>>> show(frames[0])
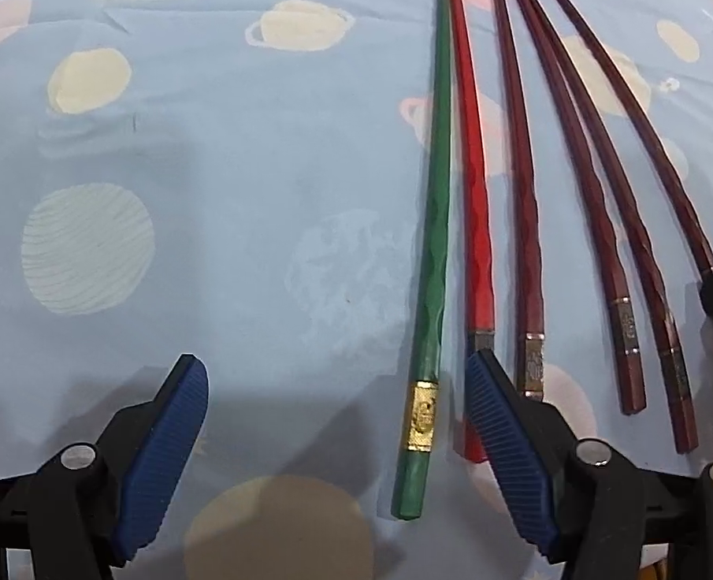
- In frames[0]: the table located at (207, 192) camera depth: 0.148 meters
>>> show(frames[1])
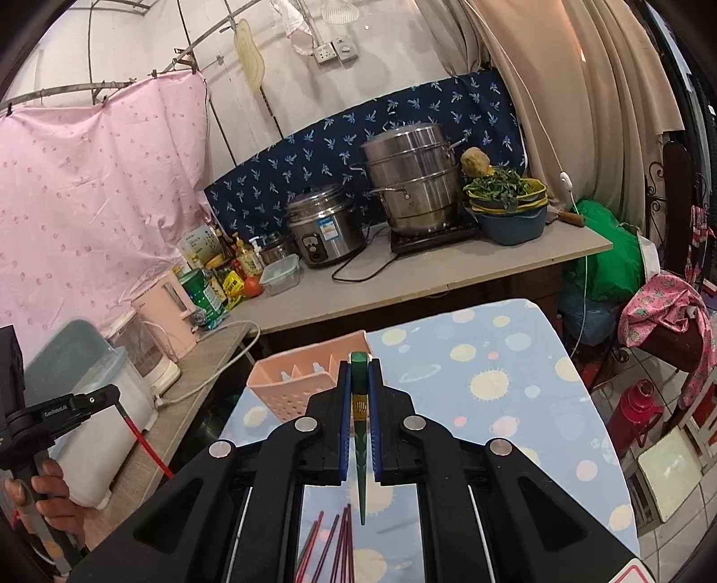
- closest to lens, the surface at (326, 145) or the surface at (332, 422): the surface at (332, 422)
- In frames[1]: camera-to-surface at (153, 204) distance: 0.871 meters
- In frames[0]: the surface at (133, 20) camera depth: 0.165 meters
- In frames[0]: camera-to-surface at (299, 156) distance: 0.157 meters
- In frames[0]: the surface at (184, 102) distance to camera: 0.157 meters
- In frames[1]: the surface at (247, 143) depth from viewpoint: 1.114 meters
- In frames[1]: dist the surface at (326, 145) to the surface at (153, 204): 0.768 meters
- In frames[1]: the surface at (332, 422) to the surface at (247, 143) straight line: 1.417 meters
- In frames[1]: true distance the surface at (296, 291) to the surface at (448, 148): 0.656 meters
